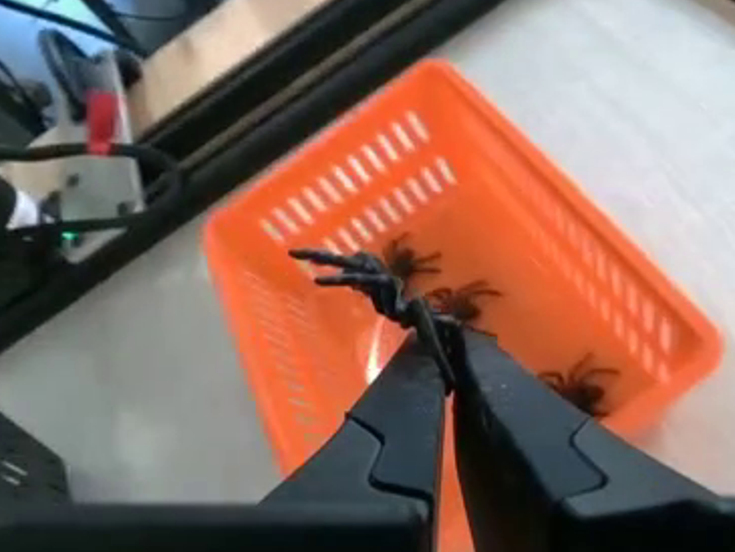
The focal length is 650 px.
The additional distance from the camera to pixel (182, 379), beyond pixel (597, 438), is 229 mm.
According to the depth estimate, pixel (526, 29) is 312 mm from the camera.
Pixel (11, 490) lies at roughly 243 mm from the camera.
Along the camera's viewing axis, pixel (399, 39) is 328 mm out.
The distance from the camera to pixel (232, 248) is 252 mm.
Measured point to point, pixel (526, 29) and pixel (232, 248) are 179 mm apart.
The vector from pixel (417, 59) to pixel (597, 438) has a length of 292 mm.
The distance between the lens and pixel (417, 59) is 333 mm.
